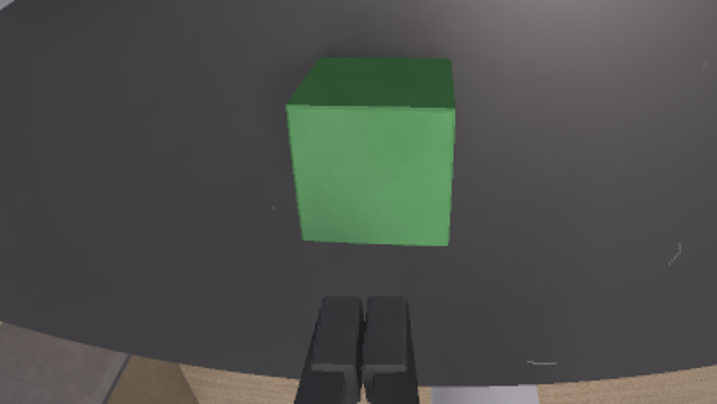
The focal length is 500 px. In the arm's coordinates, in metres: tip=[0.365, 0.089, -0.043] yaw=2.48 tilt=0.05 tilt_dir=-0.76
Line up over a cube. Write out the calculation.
Cube: pixel (373, 149)
Spot straight below the gripper: (383, 211)
Gap right in the image ≈ -0.001 m
Gap up in the image ≈ 0.018 m
Image right, in the arm's axes = (cos(yaw), sin(yaw)) = (cos(2.48), sin(2.48)) = (-0.789, 0.614)
Image up, in the arm's axes = (-sin(yaw), cos(yaw)) = (-0.614, -0.789)
Move = gap right * image right + gap up * image up = -0.001 * (-0.789, 0.614) + 0.018 * (-0.614, -0.789) = (-0.010, -0.015) m
New position = tip + move = (0.365, 0.089) + (-0.010, -0.015) = (0.355, 0.074) m
Distance to move = sqrt((-0.010)^2 + (-0.015)^2) = 0.018 m
Already lined up (within 0.02 m)? 0.018 < 0.02, so yes
